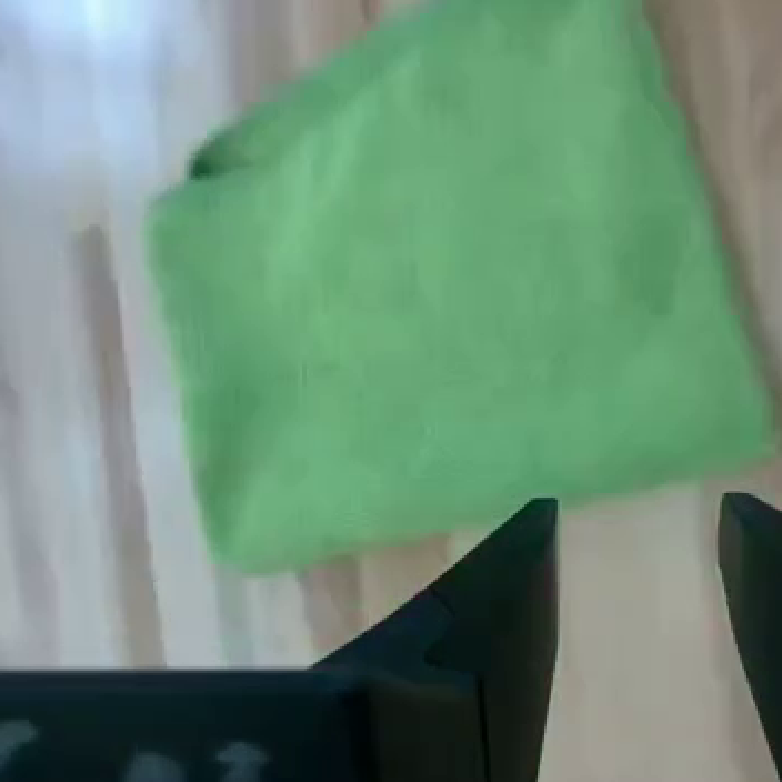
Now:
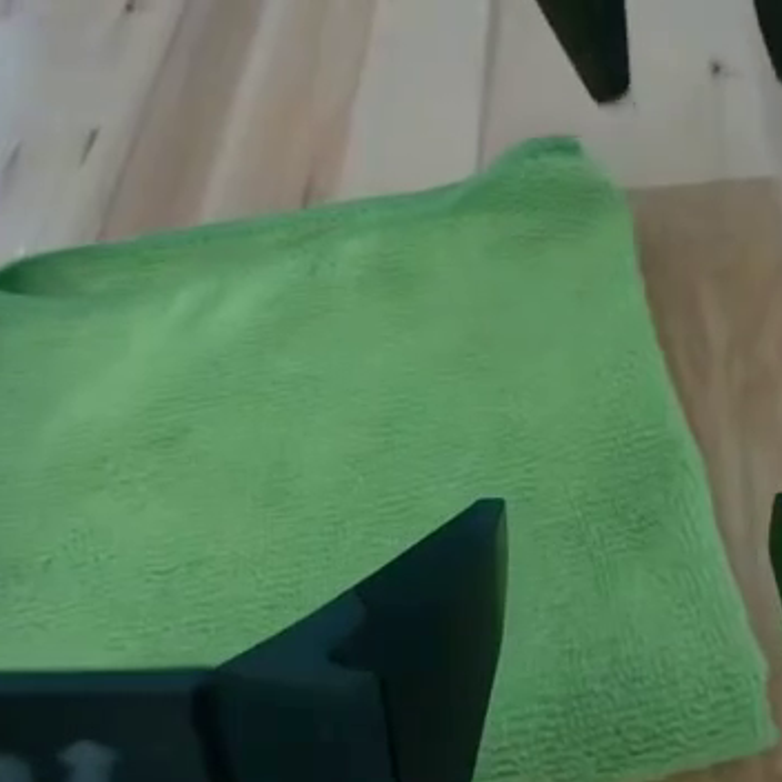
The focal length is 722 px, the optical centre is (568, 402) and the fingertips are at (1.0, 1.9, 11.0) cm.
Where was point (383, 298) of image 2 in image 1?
[438, 114]
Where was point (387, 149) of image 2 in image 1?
out of view
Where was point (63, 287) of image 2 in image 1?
[235, 160]
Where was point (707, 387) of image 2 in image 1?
[728, 126]
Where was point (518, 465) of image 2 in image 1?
[566, 254]
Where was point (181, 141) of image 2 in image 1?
out of view
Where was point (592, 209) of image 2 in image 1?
out of view
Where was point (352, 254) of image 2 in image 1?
[406, 76]
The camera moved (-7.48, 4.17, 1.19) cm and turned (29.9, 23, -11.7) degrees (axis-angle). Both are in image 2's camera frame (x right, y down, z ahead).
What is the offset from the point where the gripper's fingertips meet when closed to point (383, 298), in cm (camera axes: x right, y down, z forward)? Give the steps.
In image 1: (438, 114)
Lens distortion: small
Without the rotation = (438, 114) rotated by (-29.9, -23, 11.7) degrees = (147, 441)
Parallax in x = 147 - 383 = -236 px
Pixels from centre = 147 - 568 = -421 px
Depth = (focal length * move right - pixels from centre * move ahead) / parallax = (722 * (-7.48) - (-421) * 1.19) / (-236) = (-5400.56 - (-500.99)) / (-236) = -4899.57 / (-236) = 20.8 cm
Right of the camera = (x - centre x) * depth / focal length = (383 - 568) * 20.8 / 722 = -5.3 cm
Down from the camera = (y - centre y) * depth / focal length = (298 - 402) * 20.8 / 722 = -3.0 cm
Offset = (right, down, depth) - fingertips = (-5.3, -3.0, 20.8) - (1.0, 1.9, 11.0) = (-6.3, -4.9, 9.8) cm
Is that point where the fingertips would close? no
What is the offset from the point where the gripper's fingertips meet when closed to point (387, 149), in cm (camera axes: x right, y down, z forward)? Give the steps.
In image 1: out of view, so can't triangulate
Estimated depth ~ 24.9 cm
Right of the camera = (x - centre x) * depth / focal length = (387 - 568) * 24.9 / 722 = -6.2 cm
Down from the camera = (y - centre y) * depth / focal length = (149 - 402) * 24.9 / 722 = -8.7 cm
Offset = (right, down, depth) - fingertips = (-6.2, -8.7, 24.9) - (1.0, 1.9, 11.0) = (-7.2, -10.6, 13.9) cm
Is that point where the fingertips would close? no
